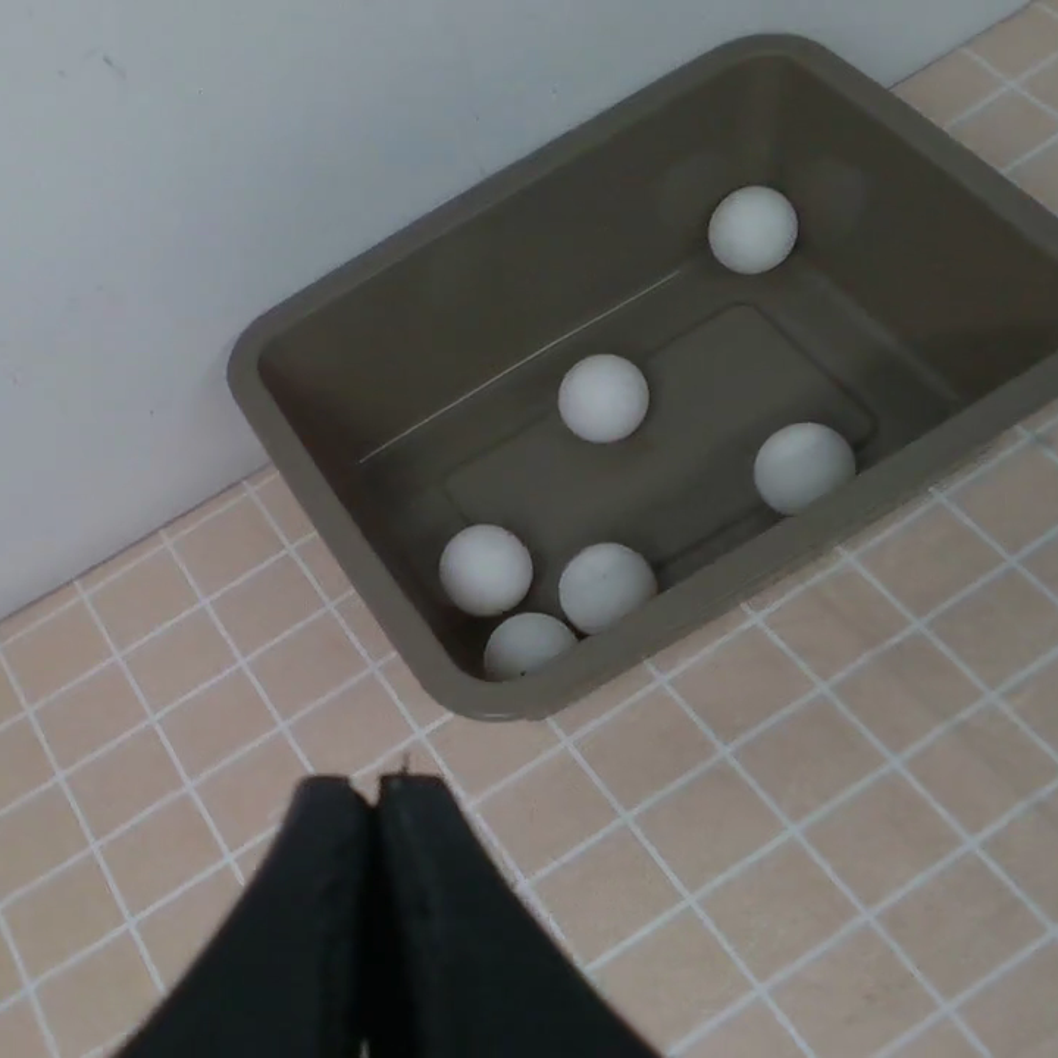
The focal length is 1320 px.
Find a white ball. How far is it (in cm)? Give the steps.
Pixel: (753, 222)
Edges: (723, 200), (782, 259)
Size in pixels = √((782 - 723)² + (259 - 200)²) = 83 px
True size ≈ 3.9 cm
Distance = focal length · true size / size in pixels = 1320 · 3.9 / 83 = 62.0 cm
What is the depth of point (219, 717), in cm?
58.8
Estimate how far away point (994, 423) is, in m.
0.478
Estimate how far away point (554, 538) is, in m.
0.593
